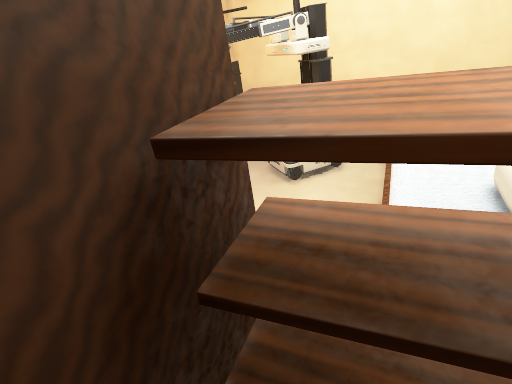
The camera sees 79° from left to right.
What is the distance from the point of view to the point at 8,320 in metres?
0.25

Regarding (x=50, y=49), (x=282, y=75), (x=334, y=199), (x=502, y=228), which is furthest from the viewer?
(x=282, y=75)

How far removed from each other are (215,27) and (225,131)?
28.3 cm

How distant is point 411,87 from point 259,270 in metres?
0.31

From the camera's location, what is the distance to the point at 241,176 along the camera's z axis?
2.017ft

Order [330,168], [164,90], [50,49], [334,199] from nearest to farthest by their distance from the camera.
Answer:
[50,49] < [164,90] < [334,199] < [330,168]

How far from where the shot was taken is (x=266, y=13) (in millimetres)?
4302

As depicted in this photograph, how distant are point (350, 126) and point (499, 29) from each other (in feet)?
14.82

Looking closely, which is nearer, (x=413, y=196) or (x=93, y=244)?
(x=93, y=244)

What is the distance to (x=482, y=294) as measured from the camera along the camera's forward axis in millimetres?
356

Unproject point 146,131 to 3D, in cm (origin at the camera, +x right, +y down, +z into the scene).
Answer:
(-13.2, -7.3, 37.2)

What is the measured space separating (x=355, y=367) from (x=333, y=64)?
14.392 feet

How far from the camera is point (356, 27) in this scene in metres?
3.97

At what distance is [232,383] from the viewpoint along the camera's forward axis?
20.40 inches

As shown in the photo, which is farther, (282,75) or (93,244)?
(282,75)

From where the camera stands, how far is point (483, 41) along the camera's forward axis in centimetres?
356.5

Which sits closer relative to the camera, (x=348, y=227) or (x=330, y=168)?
(x=348, y=227)

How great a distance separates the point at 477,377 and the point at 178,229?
0.51 meters

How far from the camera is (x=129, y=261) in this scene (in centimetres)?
35.9

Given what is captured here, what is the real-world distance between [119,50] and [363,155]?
27.5 cm

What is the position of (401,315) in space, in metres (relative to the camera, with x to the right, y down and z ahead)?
(0.163, 0.138, 0.346)

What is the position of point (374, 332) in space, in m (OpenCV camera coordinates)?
(0.128, 0.152, 0.333)

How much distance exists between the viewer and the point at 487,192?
3.368ft
